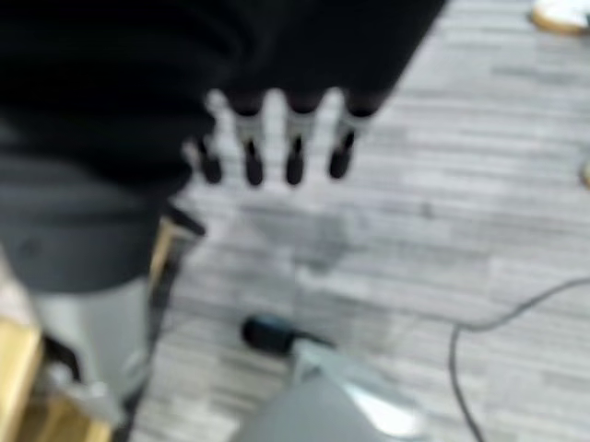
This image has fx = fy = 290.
> quick check: point <267, 180> or point <405, 385> closer to cam?
Point <405, 385>.
> quick check: point <84, 142> or point <383, 366> closer to cam?
Point <84, 142>.
> quick check: point <253, 48> or point <416, 374> closer to cam?
Point <253, 48>.
> Estimate the real-world distance between point <416, 374> and point <383, 366>. No need to be exact.
Roughly 6 centimeters.
> Point <501, 57> — depth? No need to be exact.
Roughly 67 centimeters.
